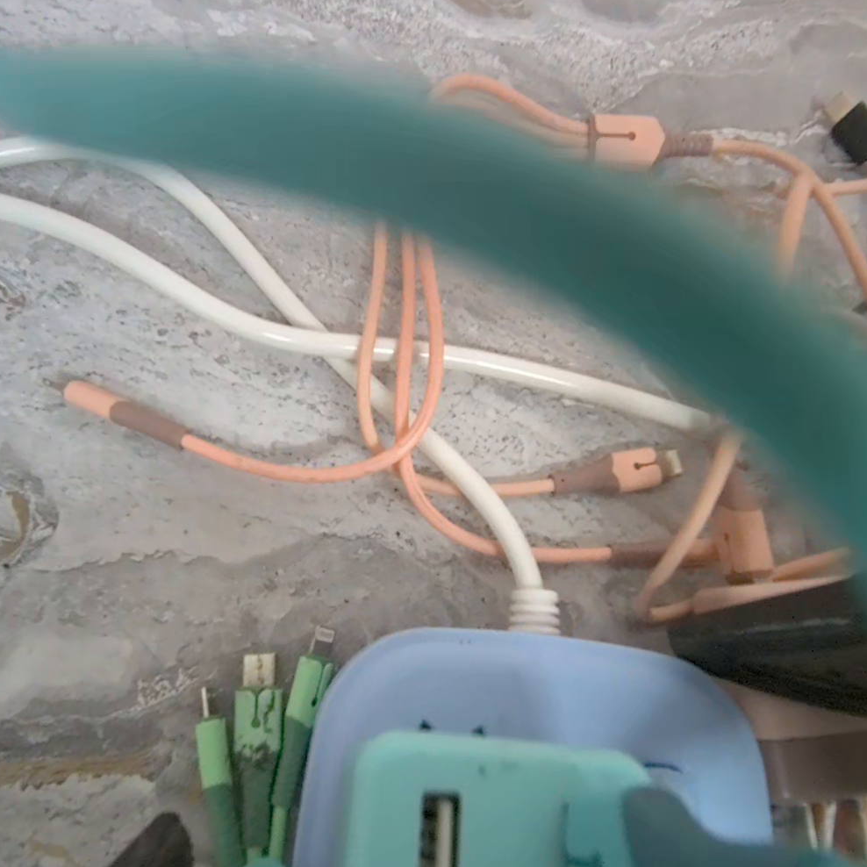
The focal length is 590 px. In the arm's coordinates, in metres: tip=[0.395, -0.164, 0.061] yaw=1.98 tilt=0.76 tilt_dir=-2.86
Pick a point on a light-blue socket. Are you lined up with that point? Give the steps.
Light-blue socket: pixel (543, 684)
Going straight down, the gripper lands at: (407, 843)
Gap right in the picture ≈ 0.032 m
Gap up in the picture ≈ 0.023 m
Picture right, in the arm's axes = (cos(yaw), sin(yaw)) = (cos(1.98), sin(1.98)) = (-0.398, 0.917)
Picture up, in the arm's axes = (-sin(yaw), cos(yaw)) = (-0.917, -0.398)
Move = gap right × picture right + gap up × picture up = 0.032 × (-0.398, 0.917) + 0.023 × (-0.917, -0.398) = (-0.034, 0.020) m
Target = tip + move = (0.395, -0.164) + (-0.034, 0.020) = (0.361, -0.144) m
Distance to move = √((-0.034)² + 0.020²) = 0.039 m
Lined up (within 0.02 m)? 0.039 ≥ 0.02, so no
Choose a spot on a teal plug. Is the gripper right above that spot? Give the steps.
Teal plug: pixel (495, 855)
Going straight down, the gripper lands at: (407, 843)
Gap right in the picture ≈ 0.007 m
Gap up in the picture ≈ 0.004 m
Picture right, in the arm's axes = (cos(yaw), sin(yaw)) = (cos(1.98), sin(1.98)) = (-0.398, 0.917)
Picture up, in the arm's axes = (-sin(yaw), cos(yaw)) = (-0.917, -0.398)
Move = gap right × picture right + gap up × picture up = 0.007 × (-0.398, 0.917) + 0.004 × (-0.917, -0.398) = (-0.006, 0.005) m
Target = tip + move = (0.395, -0.164) + (-0.006, 0.005) = (0.389, -0.159) m
Distance to move = √((-0.006)² + 0.005²) = 0.008 m
Lined up (within 0.02 m)? 0.008 < 0.02, so yes
